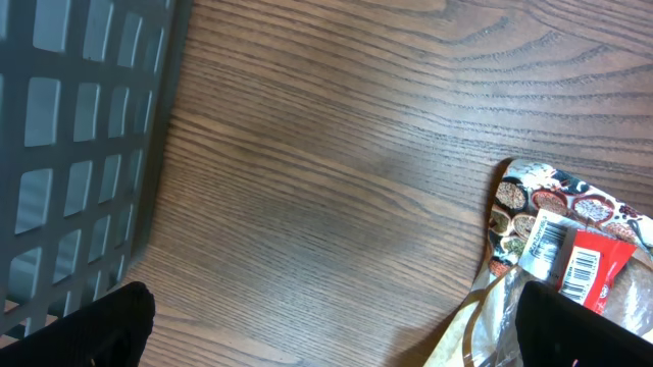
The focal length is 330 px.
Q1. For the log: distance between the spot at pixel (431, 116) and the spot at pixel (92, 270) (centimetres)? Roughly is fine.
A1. approx 23 centimetres

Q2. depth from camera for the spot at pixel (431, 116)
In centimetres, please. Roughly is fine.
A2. Around 22 centimetres.

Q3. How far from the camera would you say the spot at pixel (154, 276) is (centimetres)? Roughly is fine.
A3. The spot at pixel (154, 276) sits about 27 centimetres away.

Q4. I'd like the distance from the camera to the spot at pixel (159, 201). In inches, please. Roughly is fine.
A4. Approximately 10 inches.

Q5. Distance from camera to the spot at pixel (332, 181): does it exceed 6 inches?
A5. yes

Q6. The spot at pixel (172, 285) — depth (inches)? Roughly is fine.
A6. Approximately 11 inches.

